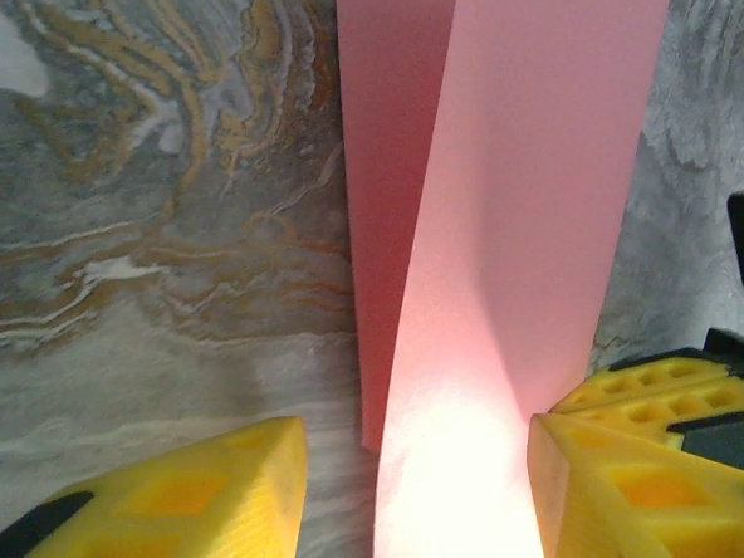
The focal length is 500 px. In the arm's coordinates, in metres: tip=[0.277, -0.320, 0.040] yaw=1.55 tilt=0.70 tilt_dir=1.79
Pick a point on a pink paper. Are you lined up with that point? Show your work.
Pink paper: pixel (557, 33)
Going straight down, the gripper lands at: (346, 389)
Offset right in the image ≈ 0.052 m
Offset up in the image ≈ 0.076 m
Image right, in the arm's axes = (cos(yaw), sin(yaw)) = (cos(1.55), sin(1.55)) = (0.021, 1.000)
Image up, in the arm's axes = (-sin(yaw), cos(yaw)) = (-1.000, 0.021)
Move = offset right · image right + offset up · image up = 0.052 · (0.021, 1.000) + 0.076 · (-1.000, 0.021) = (-0.075, 0.054) m
New position = tip + move = (0.277, -0.320) + (-0.075, 0.054) = (0.202, -0.266) m
Length of the move = √((-0.075)² + 0.054²) = 0.092 m
Lined up (within 0.02 m)? 0.092 ≥ 0.02, so no
